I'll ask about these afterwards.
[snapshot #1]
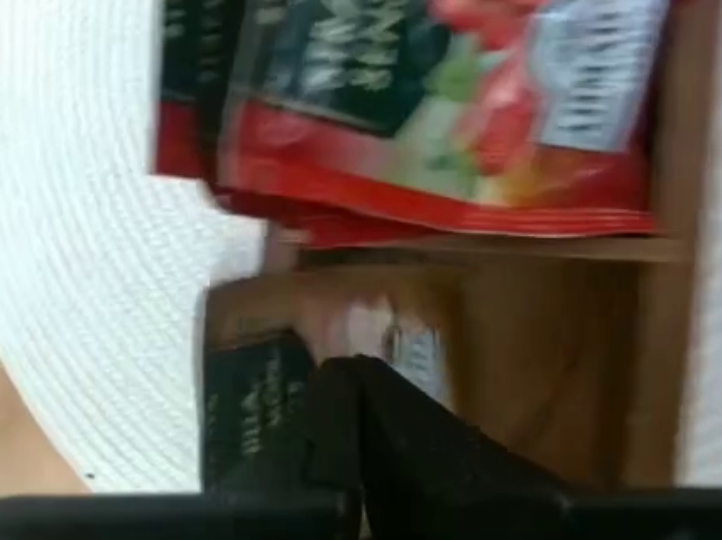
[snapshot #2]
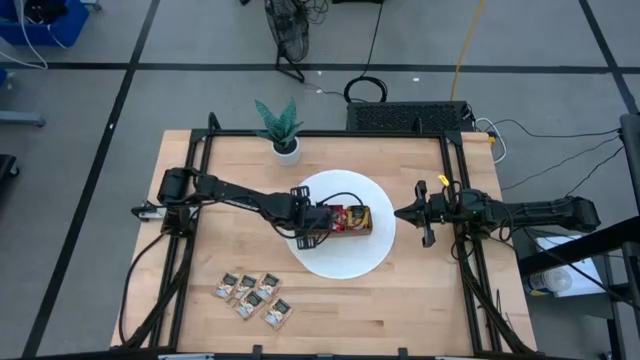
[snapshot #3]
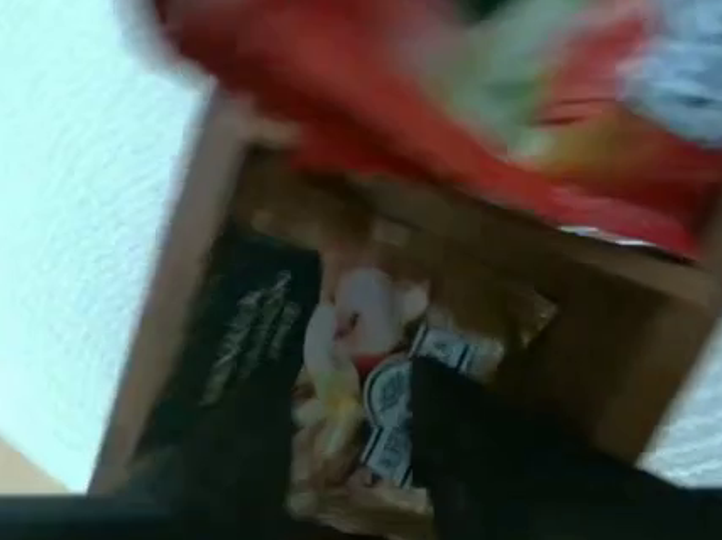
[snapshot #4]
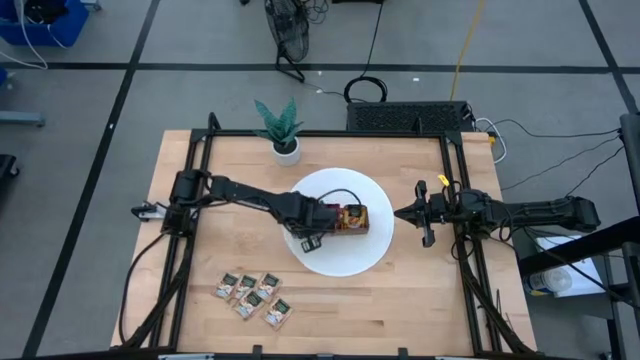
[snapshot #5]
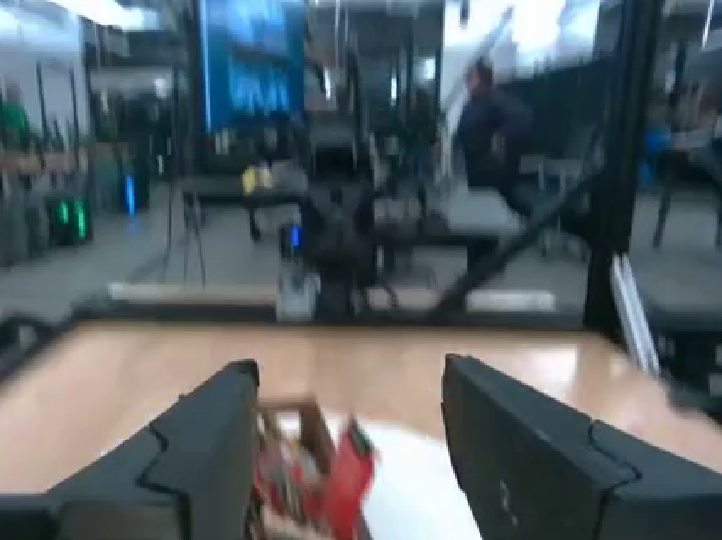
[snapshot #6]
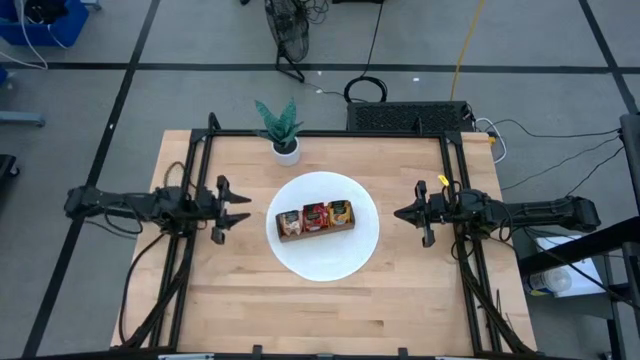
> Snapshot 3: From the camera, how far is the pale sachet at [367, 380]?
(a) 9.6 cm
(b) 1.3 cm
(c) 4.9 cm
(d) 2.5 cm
a
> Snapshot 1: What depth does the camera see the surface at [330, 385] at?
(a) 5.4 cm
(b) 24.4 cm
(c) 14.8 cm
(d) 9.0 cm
d
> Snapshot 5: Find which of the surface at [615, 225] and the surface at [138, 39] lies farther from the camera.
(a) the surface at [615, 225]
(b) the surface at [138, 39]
b
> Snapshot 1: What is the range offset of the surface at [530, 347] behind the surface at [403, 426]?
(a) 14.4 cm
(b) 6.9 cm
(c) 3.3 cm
b
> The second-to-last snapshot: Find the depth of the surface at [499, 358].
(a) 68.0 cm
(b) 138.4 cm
a
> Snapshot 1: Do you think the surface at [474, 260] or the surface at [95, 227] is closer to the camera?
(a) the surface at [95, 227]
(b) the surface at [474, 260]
b
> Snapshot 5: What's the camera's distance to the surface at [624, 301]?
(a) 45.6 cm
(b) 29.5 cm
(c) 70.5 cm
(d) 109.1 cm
c
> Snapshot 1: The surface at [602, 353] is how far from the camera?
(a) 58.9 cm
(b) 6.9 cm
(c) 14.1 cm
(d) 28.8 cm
c
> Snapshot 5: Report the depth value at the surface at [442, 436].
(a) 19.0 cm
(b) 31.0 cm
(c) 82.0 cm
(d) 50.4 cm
d
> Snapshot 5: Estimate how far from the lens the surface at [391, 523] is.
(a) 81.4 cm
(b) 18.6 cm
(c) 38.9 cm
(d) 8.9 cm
c
